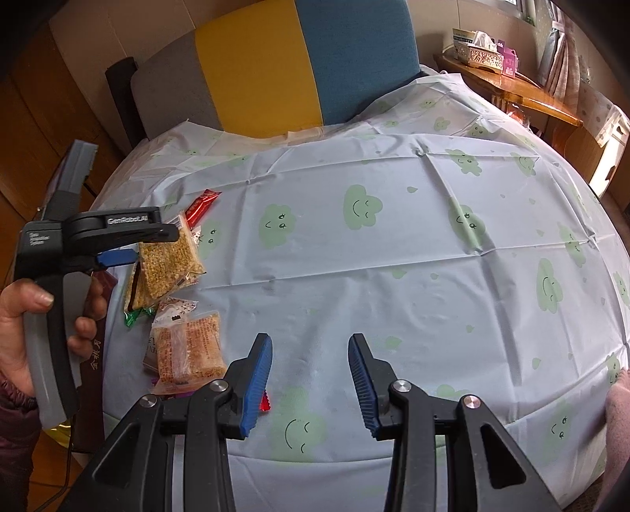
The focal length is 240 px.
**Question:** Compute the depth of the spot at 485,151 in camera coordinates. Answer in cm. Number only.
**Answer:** 26.9

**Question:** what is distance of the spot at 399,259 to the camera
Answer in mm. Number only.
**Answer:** 219

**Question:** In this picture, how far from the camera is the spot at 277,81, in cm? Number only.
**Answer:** 61.5

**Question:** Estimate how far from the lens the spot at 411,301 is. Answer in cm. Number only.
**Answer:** 19.7

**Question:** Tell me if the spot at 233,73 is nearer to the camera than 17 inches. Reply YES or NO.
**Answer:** NO

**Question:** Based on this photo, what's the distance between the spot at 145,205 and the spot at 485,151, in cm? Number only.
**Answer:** 58.8

